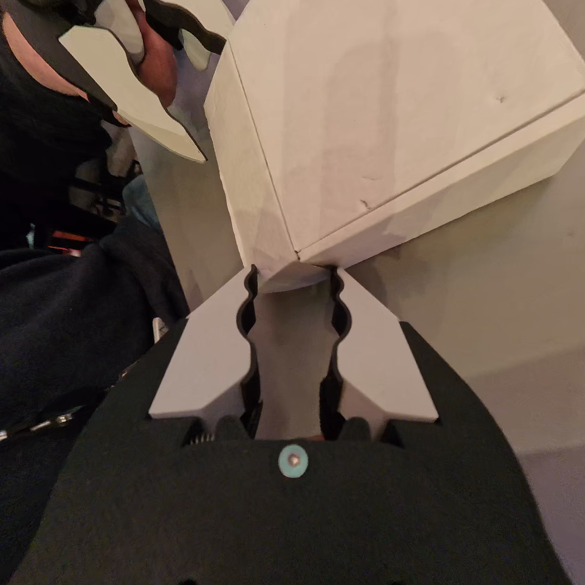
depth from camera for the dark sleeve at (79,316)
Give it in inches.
9.1

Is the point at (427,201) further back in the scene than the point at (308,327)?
nope

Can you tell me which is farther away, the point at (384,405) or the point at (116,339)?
point at (116,339)

